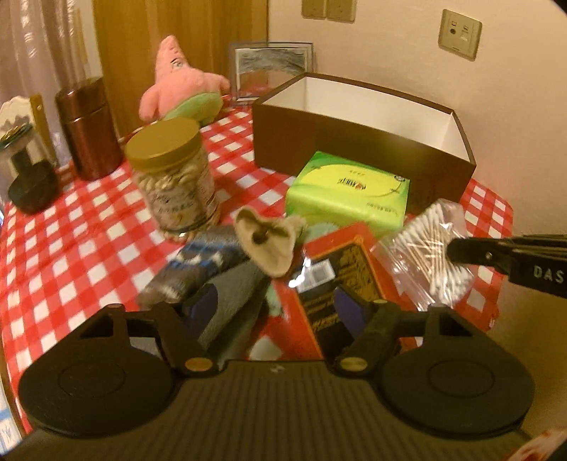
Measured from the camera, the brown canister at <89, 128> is 376 mm away.
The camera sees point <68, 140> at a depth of 372 mm.
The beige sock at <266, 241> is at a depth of 223 mm.
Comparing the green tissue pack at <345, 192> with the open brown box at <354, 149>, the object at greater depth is the open brown box.
